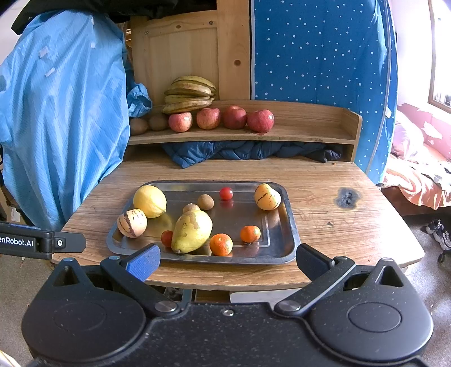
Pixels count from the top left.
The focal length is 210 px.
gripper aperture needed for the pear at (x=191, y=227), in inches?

Maybe 2.0 inches.

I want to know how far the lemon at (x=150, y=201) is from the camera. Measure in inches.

The camera is 13.1 inches from the lemon at (x=150, y=201).

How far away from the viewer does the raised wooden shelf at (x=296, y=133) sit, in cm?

I'd say 52.2 centimetres.

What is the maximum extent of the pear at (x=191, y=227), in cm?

Roughly 7.0 centimetres.

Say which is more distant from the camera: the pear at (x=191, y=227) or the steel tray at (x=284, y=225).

The steel tray is further away.

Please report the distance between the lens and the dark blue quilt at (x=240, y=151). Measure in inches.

Estimated at 21.2 inches.

